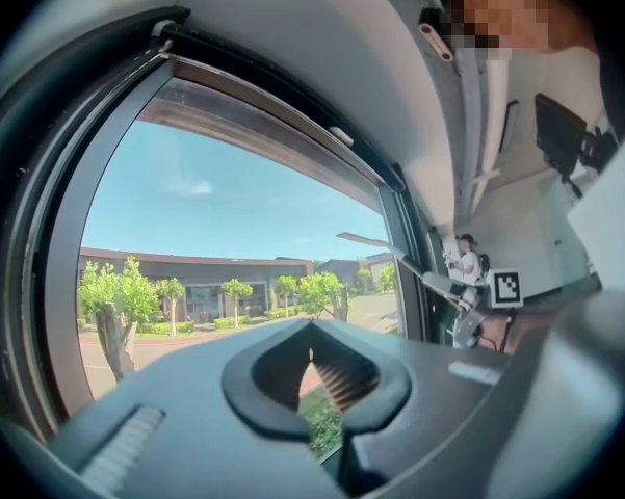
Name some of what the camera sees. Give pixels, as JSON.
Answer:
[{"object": "squeegee", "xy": [376, 240]}]

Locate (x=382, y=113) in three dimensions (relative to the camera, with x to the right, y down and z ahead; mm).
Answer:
(216, -413, 369)

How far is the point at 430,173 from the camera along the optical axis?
65.5 centimetres

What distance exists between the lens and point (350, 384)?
0.070 m

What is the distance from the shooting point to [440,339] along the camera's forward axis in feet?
1.563

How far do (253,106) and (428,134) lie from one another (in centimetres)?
59.9

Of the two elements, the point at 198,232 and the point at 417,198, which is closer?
the point at 198,232

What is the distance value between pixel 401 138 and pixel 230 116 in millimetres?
559

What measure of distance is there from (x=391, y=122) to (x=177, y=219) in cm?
62.5

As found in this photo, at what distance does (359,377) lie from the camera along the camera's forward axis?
0.065m

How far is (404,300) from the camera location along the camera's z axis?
0.553 metres

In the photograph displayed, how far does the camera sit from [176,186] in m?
0.187

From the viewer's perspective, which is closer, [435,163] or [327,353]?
[327,353]

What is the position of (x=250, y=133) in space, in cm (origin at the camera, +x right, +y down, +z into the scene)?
(-13.2, -24.8, 27.5)

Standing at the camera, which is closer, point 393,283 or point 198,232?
point 198,232

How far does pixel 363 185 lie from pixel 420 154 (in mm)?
317

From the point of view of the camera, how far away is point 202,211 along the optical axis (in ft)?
0.705

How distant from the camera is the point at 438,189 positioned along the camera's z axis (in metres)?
0.808
